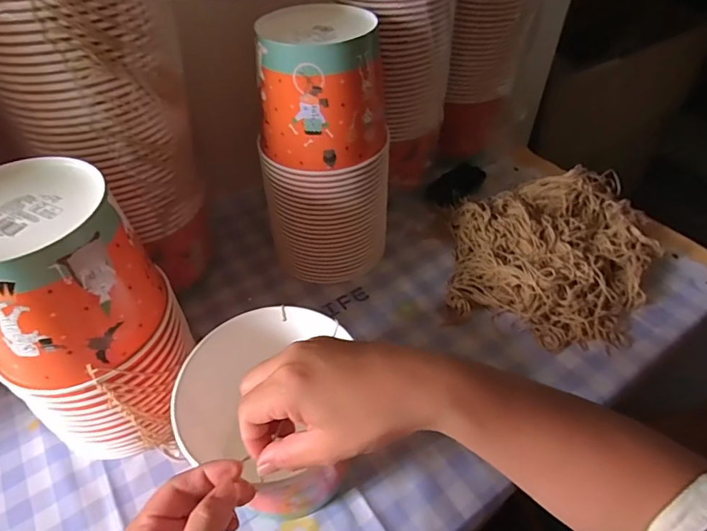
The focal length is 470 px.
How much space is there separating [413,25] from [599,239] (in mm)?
379

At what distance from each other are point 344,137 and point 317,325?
0.207m

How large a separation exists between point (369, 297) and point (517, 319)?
0.193 m

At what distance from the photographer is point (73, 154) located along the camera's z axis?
0.429 metres

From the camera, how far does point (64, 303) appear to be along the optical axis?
1.148ft

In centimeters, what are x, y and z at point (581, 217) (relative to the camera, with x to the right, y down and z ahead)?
(33.3, -7.1, 70.3)

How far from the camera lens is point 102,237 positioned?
1.180 feet

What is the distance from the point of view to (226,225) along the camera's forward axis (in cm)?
75.3

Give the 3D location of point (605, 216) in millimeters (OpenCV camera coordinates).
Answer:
(363, -71, 696)

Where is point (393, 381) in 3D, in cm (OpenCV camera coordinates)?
(2.2, 6.6, 27.0)

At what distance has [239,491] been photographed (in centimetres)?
30.9

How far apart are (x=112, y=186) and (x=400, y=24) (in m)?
0.371

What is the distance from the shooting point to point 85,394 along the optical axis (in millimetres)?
404

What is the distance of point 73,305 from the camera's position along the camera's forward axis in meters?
0.355

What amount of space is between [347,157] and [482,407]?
1.078 feet

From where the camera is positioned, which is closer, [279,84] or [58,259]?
[58,259]

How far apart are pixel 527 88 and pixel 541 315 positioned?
0.771 metres

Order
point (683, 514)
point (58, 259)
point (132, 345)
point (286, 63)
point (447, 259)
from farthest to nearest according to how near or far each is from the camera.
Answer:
point (447, 259)
point (286, 63)
point (132, 345)
point (58, 259)
point (683, 514)

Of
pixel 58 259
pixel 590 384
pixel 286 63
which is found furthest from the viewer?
pixel 590 384

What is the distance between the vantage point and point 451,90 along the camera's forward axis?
2.387 ft

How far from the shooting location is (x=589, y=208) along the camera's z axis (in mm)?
708

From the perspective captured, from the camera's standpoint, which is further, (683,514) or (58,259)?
(58,259)

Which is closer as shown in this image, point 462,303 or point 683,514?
point 683,514
